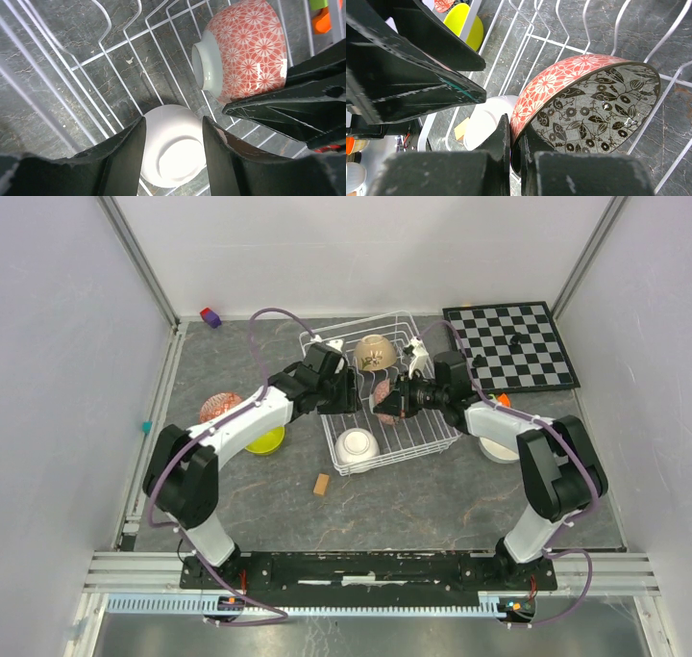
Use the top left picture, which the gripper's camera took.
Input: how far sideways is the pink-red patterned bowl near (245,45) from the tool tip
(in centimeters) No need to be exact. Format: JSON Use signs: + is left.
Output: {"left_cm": -6}
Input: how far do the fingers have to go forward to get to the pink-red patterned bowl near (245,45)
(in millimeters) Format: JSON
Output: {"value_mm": 38}
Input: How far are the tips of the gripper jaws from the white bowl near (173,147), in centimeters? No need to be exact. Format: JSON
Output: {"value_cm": 6}
